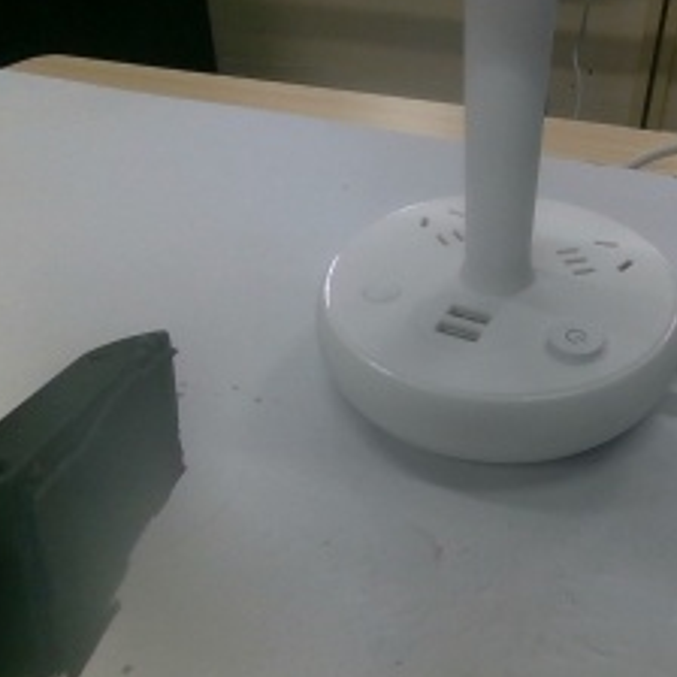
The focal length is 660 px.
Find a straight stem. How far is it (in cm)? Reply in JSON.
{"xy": [506, 107], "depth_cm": 16.9}
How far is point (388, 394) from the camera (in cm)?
18.2
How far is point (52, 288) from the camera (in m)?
0.271
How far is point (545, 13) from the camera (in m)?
0.158
